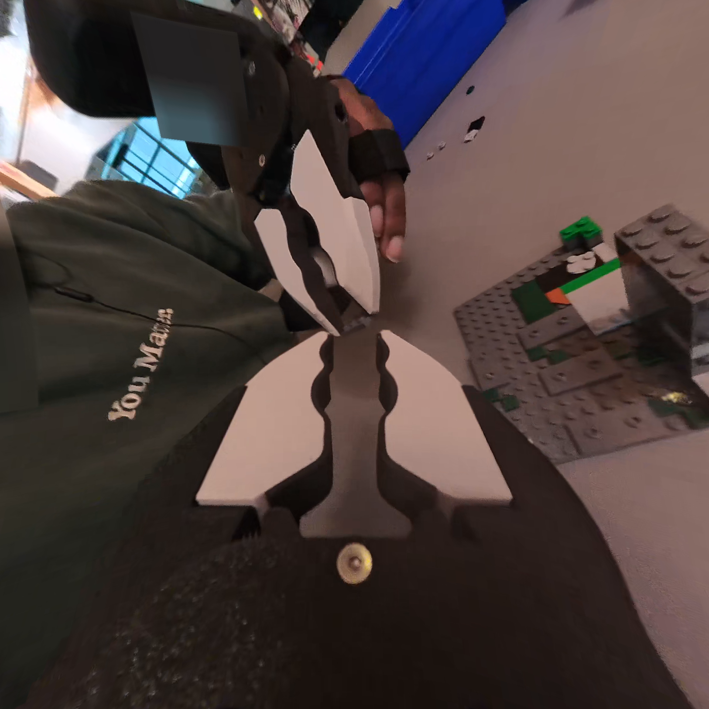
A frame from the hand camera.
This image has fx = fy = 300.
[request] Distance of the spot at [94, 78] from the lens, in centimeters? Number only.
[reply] 12.0
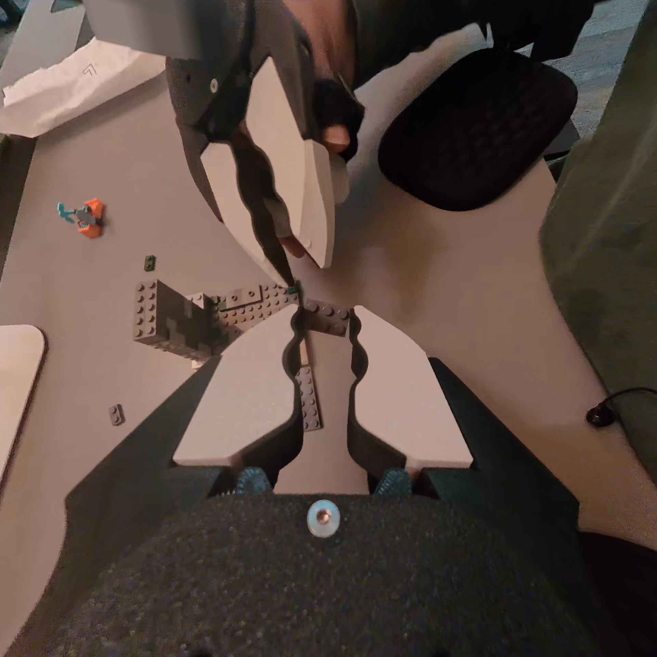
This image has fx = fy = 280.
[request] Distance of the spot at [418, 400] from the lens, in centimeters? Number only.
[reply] 7.8
